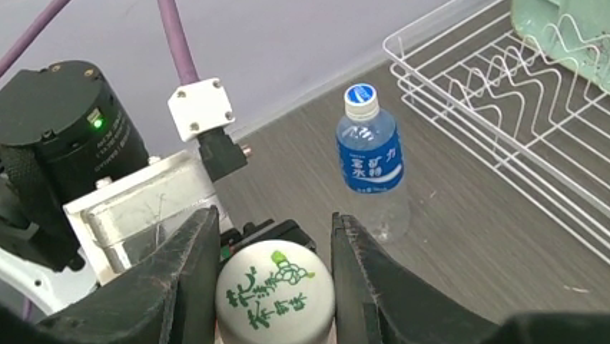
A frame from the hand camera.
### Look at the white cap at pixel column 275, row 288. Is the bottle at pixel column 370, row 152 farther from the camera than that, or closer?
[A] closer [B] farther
B

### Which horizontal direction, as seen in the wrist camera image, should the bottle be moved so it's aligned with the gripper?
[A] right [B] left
B

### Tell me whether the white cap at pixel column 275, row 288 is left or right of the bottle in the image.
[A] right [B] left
B

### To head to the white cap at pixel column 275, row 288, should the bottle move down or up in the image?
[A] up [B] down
B

